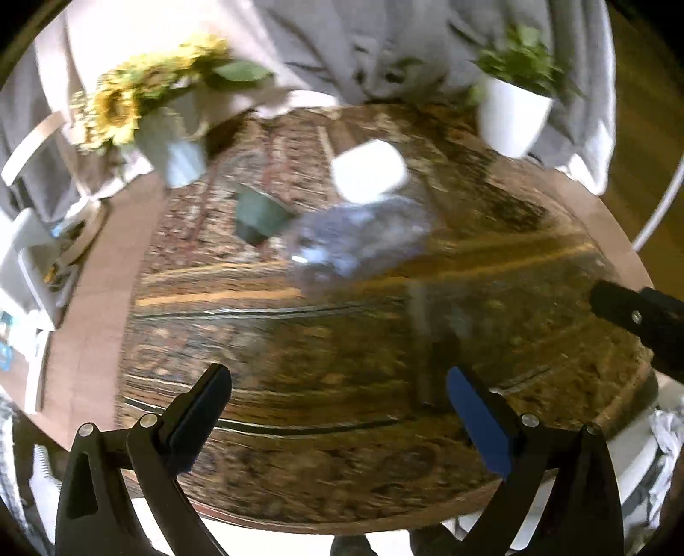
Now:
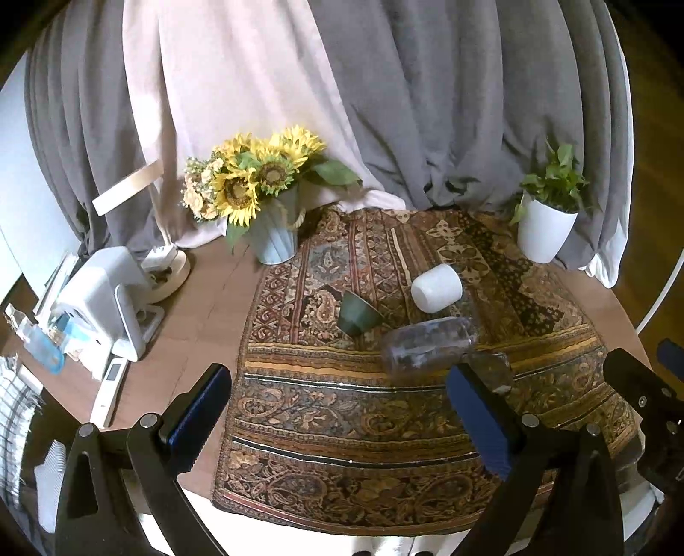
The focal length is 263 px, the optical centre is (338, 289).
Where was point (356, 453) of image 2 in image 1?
[260, 413]
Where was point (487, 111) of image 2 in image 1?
out of view
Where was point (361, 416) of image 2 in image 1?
[264, 355]
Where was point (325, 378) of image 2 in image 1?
[220, 305]
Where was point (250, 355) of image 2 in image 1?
[142, 292]
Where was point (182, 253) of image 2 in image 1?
[97, 203]
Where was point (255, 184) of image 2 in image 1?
[131, 91]
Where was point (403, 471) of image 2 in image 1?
[332, 438]
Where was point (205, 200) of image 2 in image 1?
[88, 128]
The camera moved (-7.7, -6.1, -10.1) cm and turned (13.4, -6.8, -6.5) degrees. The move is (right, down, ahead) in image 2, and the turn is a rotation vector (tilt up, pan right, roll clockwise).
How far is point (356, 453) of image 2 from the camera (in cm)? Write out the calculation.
Same point in image 1: (260, 413)
Lens distortion: too large to triangulate
Depth ≈ 27.0 cm
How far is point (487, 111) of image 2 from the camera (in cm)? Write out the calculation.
Same point in image 1: out of view, so can't triangulate
Depth ≈ 35.0 cm
